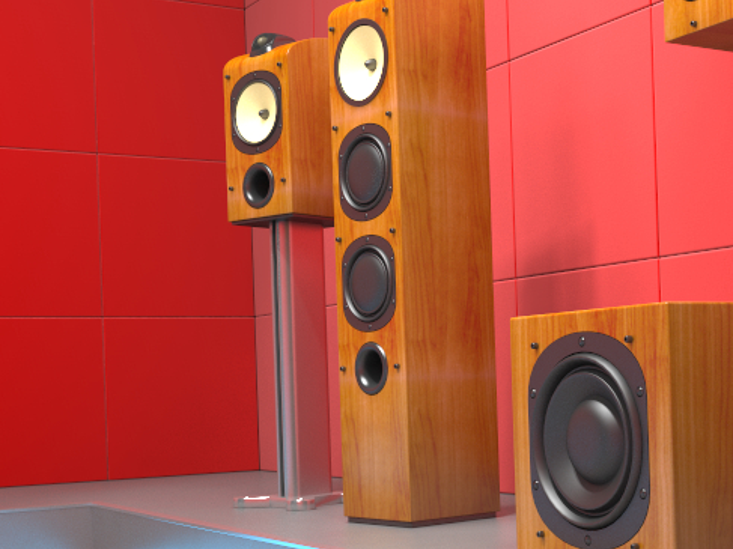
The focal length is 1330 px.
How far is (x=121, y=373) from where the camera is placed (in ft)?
13.6

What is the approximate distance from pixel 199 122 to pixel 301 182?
1488 mm

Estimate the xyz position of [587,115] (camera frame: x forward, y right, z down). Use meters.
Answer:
(2.84, 0.47, -0.34)

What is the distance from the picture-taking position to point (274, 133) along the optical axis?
296 centimetres

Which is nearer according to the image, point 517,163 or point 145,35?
point 517,163

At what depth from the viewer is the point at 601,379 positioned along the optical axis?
1798 millimetres

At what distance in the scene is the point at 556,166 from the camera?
116 inches

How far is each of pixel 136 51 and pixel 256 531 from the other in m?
2.23

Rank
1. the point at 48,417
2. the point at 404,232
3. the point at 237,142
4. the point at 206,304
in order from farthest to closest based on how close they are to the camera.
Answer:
the point at 206,304 > the point at 48,417 > the point at 237,142 > the point at 404,232

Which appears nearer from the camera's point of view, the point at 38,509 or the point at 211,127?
the point at 38,509

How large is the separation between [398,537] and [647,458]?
0.68 metres

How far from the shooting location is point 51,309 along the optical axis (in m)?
4.08

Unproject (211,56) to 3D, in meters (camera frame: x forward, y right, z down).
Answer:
(4.40, -0.49, -0.69)

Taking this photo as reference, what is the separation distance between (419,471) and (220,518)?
0.53m

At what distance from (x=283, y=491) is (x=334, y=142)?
0.83 meters

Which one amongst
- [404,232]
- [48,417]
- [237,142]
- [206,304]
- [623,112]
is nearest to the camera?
[404,232]

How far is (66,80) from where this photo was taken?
13.7 feet

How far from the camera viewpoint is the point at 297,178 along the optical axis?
2938 mm

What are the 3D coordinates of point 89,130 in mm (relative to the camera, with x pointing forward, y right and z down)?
(4184, -837, -434)

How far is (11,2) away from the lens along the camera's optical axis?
13.5ft

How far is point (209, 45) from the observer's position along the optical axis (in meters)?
4.40

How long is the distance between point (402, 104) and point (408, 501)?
28.7 inches
